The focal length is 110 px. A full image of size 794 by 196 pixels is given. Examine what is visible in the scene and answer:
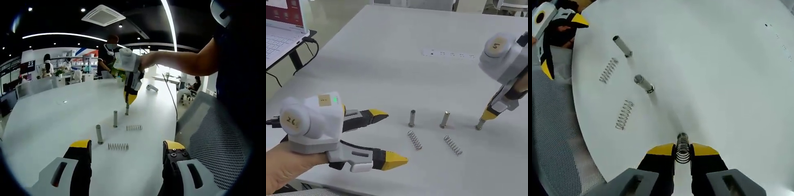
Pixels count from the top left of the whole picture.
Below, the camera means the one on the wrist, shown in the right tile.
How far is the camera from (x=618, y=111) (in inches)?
7.38

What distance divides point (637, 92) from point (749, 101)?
20.2 centimetres

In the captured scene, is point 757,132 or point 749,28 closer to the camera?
point 757,132

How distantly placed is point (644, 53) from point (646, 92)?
0.077 m

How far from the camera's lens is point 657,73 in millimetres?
187

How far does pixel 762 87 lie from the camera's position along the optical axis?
0.510ft

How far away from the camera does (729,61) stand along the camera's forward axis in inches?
6.80

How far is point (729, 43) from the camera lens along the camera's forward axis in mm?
178

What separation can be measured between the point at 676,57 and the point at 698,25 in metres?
0.100

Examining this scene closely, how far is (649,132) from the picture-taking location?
17.5 centimetres

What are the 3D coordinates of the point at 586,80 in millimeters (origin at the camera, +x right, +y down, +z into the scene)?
(-181, -39, 211)

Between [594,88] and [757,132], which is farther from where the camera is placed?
[594,88]

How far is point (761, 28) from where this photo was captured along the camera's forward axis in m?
0.172

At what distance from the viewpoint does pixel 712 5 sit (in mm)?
200

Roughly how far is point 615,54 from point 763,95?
0.314m

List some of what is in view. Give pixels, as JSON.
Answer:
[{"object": "small coiled steel spring", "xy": [683, 156]}]

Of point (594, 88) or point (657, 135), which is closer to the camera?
point (657, 135)

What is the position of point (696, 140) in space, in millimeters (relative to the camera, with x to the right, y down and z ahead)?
(52, 68, 162)
